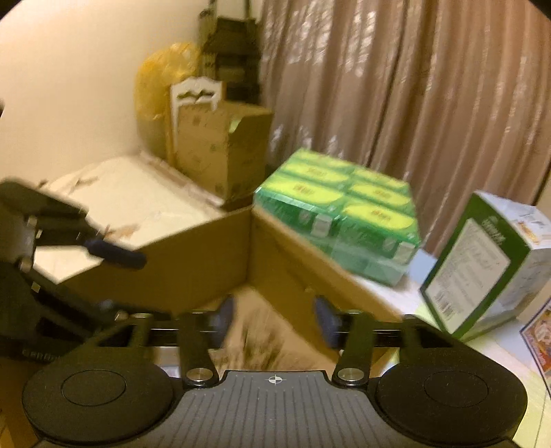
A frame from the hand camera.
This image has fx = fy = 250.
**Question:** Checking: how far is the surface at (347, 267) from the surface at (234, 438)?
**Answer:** 38.6 centimetres

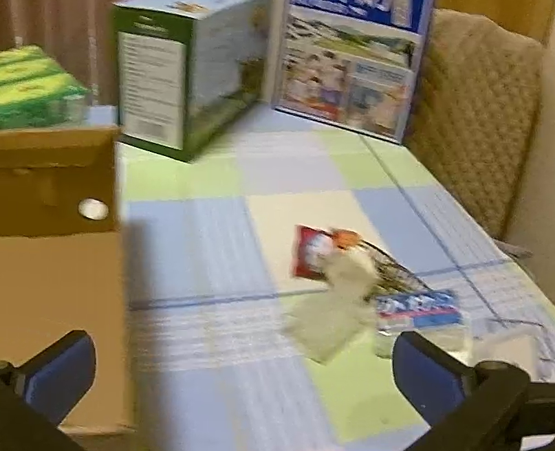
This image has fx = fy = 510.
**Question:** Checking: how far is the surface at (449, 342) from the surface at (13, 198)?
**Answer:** 44.8 centimetres

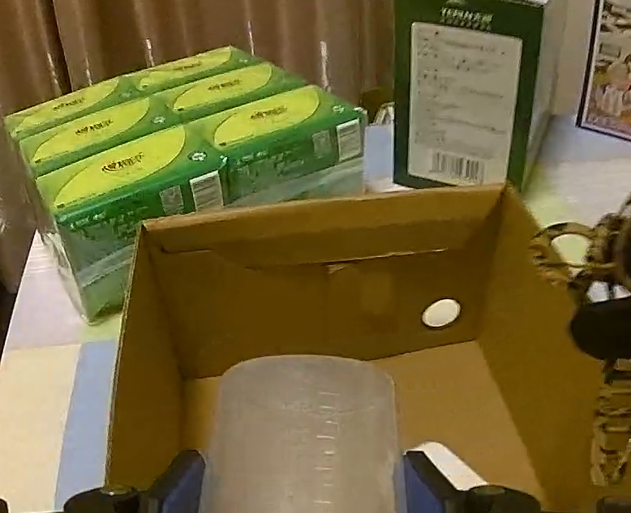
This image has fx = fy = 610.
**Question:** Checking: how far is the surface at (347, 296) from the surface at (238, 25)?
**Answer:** 116.5 centimetres

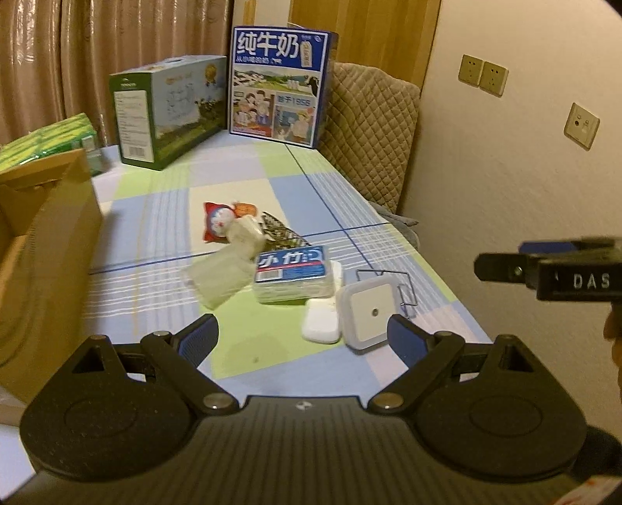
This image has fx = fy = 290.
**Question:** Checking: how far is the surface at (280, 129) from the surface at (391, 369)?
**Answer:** 56.3 centimetres

